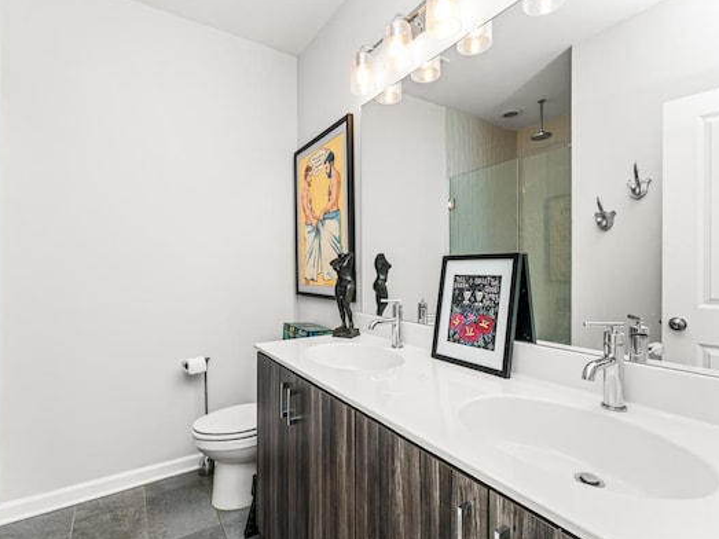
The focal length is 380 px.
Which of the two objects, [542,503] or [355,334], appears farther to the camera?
[355,334]

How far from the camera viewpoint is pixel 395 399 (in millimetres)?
963

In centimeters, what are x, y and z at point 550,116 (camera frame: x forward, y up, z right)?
(115, 44, 55)

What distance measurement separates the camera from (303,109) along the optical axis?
98.2 inches

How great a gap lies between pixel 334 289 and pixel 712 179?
57.3 inches

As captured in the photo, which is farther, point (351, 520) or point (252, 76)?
point (252, 76)

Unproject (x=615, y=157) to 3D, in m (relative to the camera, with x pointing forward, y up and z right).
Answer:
(1.01, 0.28, 0.65)

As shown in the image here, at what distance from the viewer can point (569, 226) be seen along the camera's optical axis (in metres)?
1.10

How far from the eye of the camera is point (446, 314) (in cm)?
138

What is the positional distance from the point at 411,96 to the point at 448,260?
2.49 ft

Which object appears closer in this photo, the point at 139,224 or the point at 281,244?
the point at 139,224

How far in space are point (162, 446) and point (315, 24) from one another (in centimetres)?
257

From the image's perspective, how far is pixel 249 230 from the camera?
237 cm

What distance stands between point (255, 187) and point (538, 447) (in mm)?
2059

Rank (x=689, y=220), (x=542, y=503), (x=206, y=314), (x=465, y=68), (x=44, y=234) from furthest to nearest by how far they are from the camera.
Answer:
(x=206, y=314)
(x=44, y=234)
(x=465, y=68)
(x=689, y=220)
(x=542, y=503)

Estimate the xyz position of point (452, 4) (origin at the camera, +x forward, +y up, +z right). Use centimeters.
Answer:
(135, 91, 32)

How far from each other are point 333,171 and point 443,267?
0.96 meters

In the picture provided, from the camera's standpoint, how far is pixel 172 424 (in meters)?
2.08

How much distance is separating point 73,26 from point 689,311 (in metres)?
2.71

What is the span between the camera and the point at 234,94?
2.33 meters

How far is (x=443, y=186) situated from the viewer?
1527 mm

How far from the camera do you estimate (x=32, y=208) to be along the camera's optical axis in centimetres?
175

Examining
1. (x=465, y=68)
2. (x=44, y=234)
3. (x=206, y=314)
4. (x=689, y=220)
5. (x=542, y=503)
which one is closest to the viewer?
(x=542, y=503)
